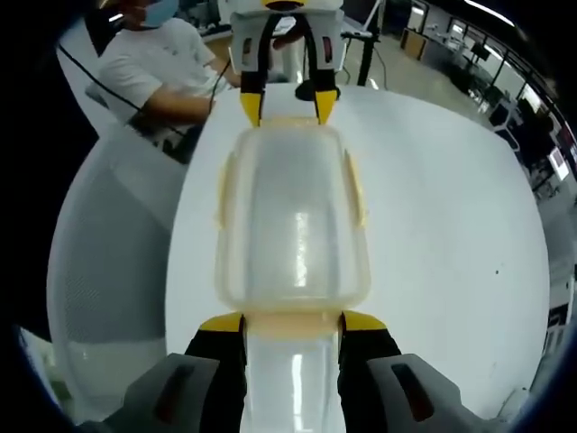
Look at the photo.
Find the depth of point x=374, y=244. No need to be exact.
239 millimeters
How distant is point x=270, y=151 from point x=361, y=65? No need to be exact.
631 millimeters
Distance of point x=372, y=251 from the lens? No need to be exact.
236 millimeters
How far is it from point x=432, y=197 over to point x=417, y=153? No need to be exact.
99 millimeters
